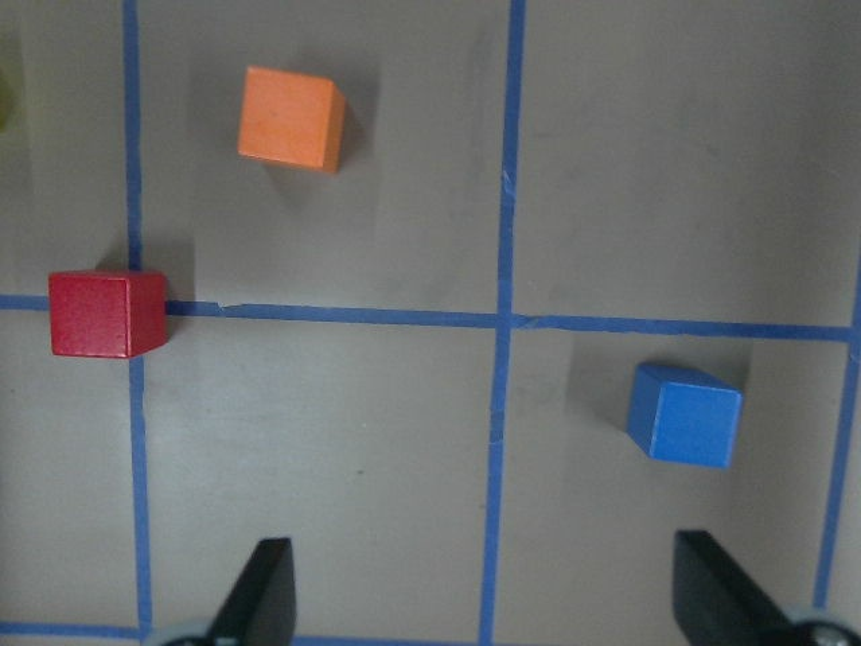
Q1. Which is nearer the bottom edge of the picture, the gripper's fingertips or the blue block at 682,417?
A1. The gripper's fingertips are closer to the bottom edge than the blue block at 682,417.

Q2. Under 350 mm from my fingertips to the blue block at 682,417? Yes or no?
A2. yes

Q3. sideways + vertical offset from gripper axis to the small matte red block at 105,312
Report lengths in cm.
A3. Shift 20.7 cm left and 4.0 cm up.

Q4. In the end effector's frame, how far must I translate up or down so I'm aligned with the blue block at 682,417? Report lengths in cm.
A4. Go 2.4 cm down.

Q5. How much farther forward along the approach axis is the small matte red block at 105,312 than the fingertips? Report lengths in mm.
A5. Around 216 mm forward.

